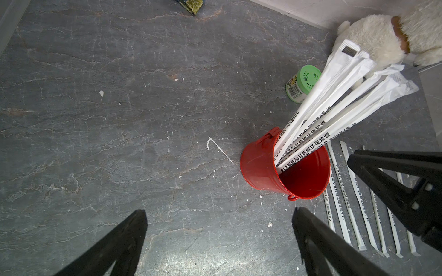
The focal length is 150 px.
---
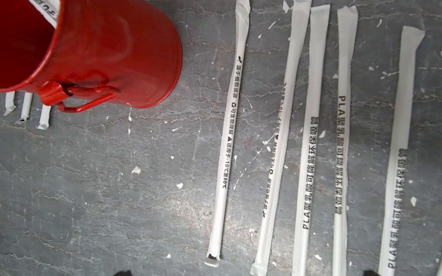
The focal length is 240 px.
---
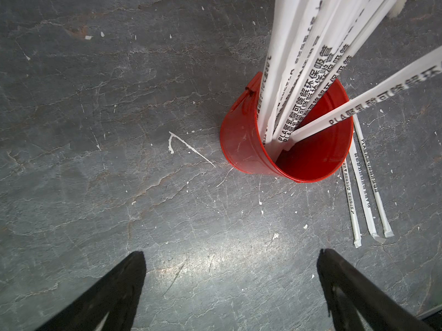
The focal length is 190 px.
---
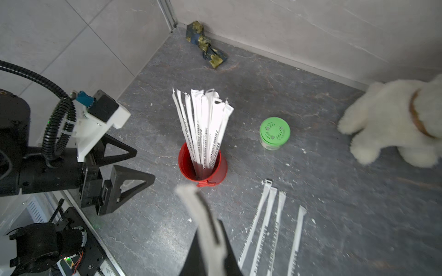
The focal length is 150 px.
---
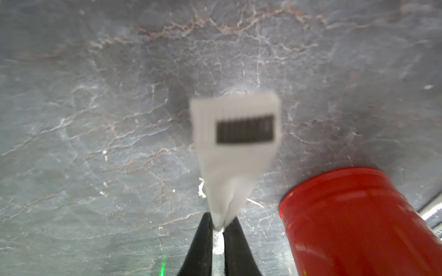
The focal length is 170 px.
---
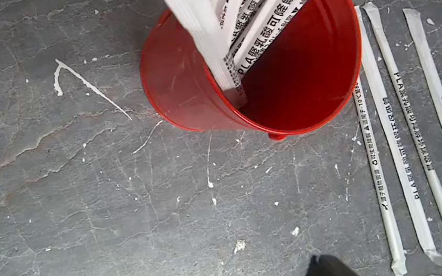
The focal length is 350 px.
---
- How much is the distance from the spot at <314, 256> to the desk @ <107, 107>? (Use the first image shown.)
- 0.323 meters
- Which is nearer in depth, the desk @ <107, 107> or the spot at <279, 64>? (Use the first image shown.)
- the desk @ <107, 107>
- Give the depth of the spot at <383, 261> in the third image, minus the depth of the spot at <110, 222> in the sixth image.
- 0.061 meters
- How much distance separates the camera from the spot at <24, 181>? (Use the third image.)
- 0.197 meters
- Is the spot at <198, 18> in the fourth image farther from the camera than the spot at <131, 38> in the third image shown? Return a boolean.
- true
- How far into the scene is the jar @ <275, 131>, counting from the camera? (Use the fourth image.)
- 0.368 meters
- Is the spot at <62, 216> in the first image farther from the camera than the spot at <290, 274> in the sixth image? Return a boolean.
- false
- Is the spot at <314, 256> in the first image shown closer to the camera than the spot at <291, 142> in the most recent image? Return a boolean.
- true
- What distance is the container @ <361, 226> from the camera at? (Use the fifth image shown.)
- 0.107 meters
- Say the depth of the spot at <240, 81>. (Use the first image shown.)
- 0.350 meters
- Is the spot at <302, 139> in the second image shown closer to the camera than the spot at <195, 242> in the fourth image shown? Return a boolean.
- false
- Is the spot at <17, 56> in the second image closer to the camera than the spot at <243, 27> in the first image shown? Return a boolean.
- true
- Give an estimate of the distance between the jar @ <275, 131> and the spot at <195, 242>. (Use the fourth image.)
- 0.339 meters
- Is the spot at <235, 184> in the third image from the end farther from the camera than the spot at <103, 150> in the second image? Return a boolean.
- true
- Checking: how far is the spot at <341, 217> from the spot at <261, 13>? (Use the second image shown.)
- 0.177 meters
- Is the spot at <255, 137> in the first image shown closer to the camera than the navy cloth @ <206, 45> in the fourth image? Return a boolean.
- true
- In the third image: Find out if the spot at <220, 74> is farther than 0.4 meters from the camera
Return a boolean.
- false
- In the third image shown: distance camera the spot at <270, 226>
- 0.262 meters
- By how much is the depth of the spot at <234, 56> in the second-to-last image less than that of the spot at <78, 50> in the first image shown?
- 0.203 meters
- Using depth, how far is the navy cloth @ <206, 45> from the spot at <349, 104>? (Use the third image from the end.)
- 0.448 meters
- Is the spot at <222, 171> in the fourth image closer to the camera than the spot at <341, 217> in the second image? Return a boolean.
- false
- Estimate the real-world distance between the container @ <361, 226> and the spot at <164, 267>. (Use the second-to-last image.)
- 0.256 meters
